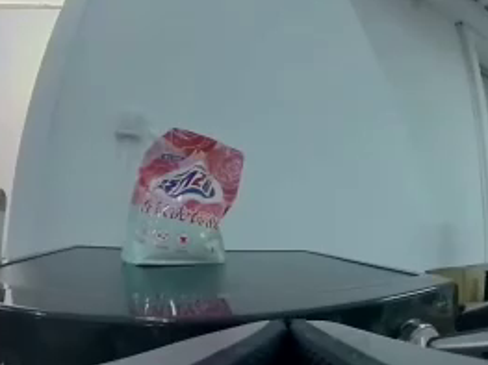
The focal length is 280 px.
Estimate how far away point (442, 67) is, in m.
1.640
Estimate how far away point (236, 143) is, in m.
1.050
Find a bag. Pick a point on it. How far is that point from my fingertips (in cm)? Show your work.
Where the fingertips would meet: pixel (303, 316), depth ≈ 11.0 cm
Bag: pixel (186, 184), depth ≈ 49.8 cm
Ahead = object depth - fingertip depth = 49.8 - 11.0 = 38.8 cm
Right of the fingertips ≈ -18.7 cm
Down from the fingertips ≈ -5.9 cm
Total distance = √(ahead² + right² + down²) = √(38.8² + (-18.7)² + (-5.9)²) = 43.5 cm
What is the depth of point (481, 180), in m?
1.664
